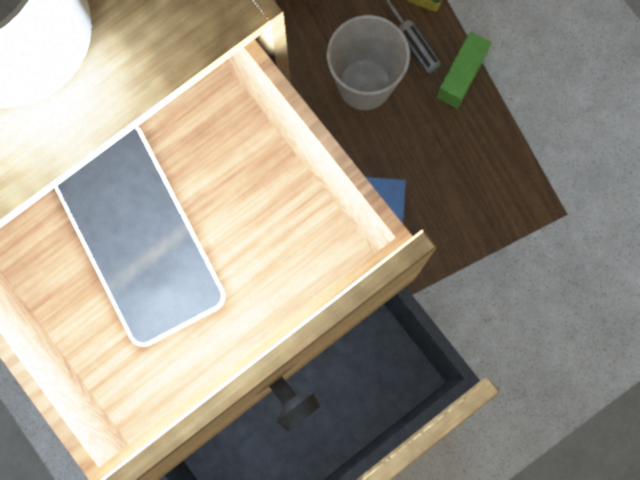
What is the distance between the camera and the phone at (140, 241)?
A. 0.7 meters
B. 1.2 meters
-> A. 0.7 meters
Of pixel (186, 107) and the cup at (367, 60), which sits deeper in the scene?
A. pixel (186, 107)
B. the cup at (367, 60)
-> B. the cup at (367, 60)
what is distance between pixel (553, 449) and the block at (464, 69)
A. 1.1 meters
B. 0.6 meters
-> A. 1.1 meters
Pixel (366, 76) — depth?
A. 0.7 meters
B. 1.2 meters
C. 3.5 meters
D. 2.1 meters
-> B. 1.2 meters
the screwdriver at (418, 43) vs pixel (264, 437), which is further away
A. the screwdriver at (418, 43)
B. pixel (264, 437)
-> A. the screwdriver at (418, 43)
